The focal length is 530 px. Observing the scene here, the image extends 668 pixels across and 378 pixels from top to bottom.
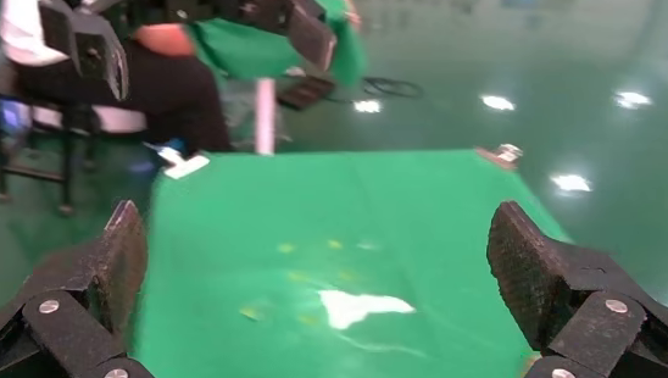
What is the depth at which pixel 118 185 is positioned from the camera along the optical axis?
1941 millimetres

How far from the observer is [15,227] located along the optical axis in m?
1.707

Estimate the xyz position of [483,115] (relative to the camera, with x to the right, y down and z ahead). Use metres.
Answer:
(0.691, -0.347, 2.571)

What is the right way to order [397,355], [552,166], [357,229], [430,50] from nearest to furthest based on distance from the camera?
[397,355], [357,229], [552,166], [430,50]

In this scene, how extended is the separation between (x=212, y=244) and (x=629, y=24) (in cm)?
374.0

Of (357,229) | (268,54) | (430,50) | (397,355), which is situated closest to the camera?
(397,355)

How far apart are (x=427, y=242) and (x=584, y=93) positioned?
2.353 metres

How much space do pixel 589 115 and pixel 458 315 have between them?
2.242 m

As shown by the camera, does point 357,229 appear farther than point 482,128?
No

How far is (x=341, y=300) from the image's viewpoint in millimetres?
695

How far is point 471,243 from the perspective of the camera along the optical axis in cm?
81.6

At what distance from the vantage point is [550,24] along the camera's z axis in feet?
11.620

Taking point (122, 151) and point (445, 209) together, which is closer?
point (445, 209)

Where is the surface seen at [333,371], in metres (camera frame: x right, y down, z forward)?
(-0.002, 0.206, 0.605)

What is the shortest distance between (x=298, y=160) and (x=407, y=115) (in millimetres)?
1656

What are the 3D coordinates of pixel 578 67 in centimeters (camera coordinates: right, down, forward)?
(132.5, -66.5, 303.6)

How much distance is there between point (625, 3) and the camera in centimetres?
397.2

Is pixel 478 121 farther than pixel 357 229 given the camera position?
Yes

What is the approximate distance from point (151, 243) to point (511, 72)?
261.5 centimetres

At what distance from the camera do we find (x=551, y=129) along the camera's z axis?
2487mm

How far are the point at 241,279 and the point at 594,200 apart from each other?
1.757 meters

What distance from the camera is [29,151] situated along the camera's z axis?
2.006 meters

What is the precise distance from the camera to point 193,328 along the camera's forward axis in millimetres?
631
